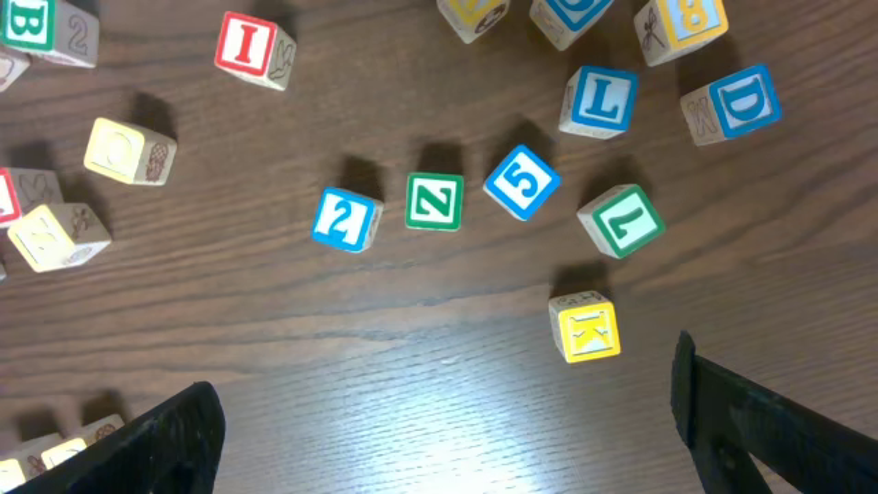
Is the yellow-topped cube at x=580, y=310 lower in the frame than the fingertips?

No.

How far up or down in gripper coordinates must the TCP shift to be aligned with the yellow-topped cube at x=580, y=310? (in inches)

The gripper should go 2.4in down.

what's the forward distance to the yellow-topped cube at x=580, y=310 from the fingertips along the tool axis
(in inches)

About 5.3in, forward only.

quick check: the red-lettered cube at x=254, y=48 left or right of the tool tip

Left, judging by the image.

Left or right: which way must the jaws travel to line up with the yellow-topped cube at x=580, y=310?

Should be right.

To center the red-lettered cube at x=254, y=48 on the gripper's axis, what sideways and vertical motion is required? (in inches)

Shift 3.9in to the left and 2.7in up.

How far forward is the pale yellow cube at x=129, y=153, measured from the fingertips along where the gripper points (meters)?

The pale yellow cube at x=129, y=153 is 0.173m ahead.

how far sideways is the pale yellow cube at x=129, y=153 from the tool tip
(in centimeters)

Something like 17.2cm to the left.

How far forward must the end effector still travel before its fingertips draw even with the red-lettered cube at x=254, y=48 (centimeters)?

18.8cm forward.

